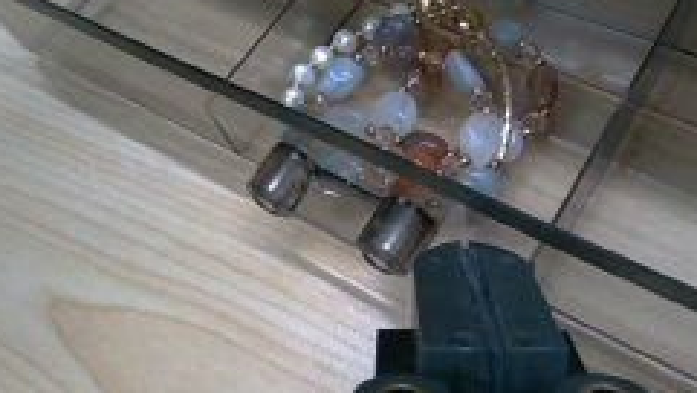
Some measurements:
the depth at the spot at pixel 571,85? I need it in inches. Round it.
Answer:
about 5 inches
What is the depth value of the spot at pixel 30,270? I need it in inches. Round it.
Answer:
about 6 inches
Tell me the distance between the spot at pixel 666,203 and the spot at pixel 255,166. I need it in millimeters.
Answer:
about 88 millimeters
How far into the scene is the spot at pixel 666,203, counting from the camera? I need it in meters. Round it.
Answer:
about 0.12 meters
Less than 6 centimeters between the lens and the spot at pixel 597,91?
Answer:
nope
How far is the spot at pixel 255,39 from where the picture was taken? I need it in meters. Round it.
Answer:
about 0.17 meters
